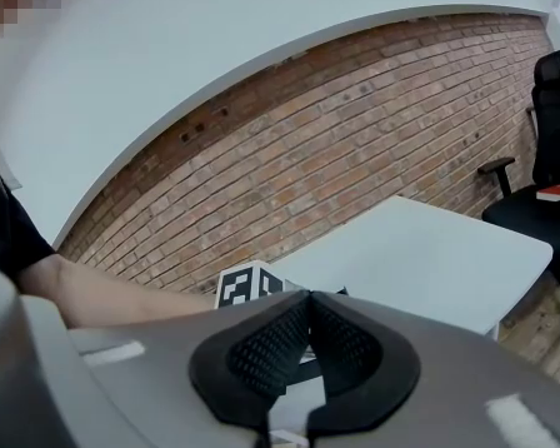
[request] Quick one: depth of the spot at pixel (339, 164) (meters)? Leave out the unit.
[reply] 0.676
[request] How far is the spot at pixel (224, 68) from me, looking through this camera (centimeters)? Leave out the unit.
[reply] 49.3
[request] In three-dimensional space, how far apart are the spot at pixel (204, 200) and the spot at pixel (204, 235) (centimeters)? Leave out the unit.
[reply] 15.1
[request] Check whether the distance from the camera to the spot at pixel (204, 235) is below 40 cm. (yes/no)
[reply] no
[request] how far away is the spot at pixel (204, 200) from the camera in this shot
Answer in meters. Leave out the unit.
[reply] 0.764
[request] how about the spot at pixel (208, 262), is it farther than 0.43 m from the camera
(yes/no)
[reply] yes
